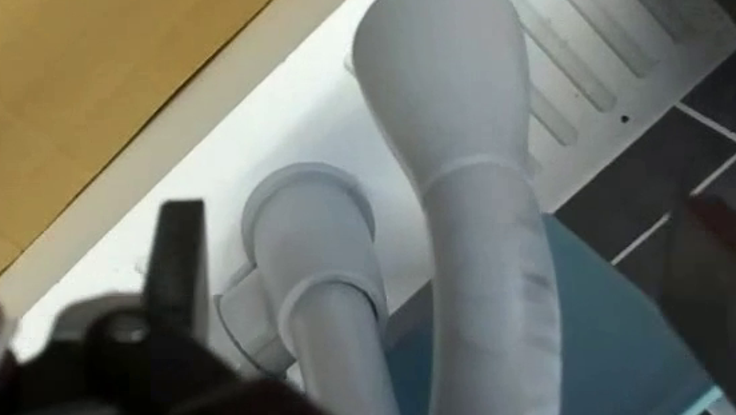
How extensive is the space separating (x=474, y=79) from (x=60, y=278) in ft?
0.770

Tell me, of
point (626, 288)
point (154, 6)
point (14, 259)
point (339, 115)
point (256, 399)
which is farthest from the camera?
point (14, 259)

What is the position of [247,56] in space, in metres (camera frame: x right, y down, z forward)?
(-0.050, -0.062, 0.395)

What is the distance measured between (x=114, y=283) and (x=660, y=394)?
0.223 meters

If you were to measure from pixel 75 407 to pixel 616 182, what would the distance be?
0.905ft

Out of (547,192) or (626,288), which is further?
(547,192)

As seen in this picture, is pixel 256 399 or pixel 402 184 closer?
pixel 256 399

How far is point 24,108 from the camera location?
0.430 m

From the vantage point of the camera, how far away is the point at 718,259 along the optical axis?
0.505 feet

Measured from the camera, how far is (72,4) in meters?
0.414

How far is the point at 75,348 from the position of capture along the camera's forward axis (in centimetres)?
11.7

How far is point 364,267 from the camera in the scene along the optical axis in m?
0.309

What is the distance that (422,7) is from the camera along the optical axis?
0.195 m

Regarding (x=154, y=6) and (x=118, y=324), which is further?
(x=154, y=6)

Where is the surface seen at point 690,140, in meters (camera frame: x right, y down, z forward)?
(0.108, -0.023, 0.341)

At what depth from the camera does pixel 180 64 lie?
43.8 cm

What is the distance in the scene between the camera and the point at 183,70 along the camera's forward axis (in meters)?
0.439

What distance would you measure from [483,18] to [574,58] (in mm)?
169

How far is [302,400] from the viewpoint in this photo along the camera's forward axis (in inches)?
3.83

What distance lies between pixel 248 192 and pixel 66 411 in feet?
0.825

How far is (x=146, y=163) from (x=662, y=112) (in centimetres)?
20.1

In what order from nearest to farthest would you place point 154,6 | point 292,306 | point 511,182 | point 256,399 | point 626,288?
point 256,399 → point 511,182 → point 626,288 → point 292,306 → point 154,6

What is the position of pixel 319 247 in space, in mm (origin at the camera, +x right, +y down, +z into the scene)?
(-16, 13, 313)
